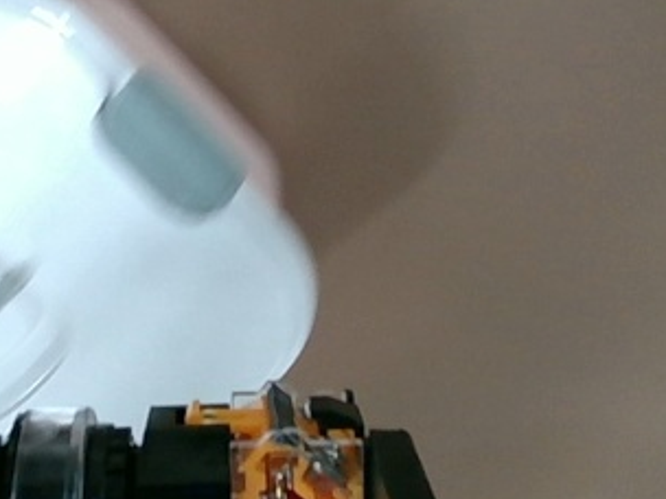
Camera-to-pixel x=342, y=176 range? About 0.521 m
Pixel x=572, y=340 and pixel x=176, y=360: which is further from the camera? Pixel x=572, y=340
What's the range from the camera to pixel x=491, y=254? About 0.545 m
